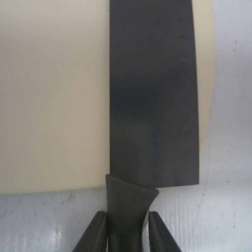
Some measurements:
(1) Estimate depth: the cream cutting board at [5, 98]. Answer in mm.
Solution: 83 mm.
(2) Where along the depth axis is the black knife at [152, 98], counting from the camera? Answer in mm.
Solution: 111 mm.
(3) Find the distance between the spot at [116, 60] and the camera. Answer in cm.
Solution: 10.5 cm.
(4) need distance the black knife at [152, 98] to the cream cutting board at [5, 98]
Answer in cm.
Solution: 10.2 cm.
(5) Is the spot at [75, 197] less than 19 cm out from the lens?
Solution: Yep.
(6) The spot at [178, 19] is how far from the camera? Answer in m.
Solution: 0.121 m.
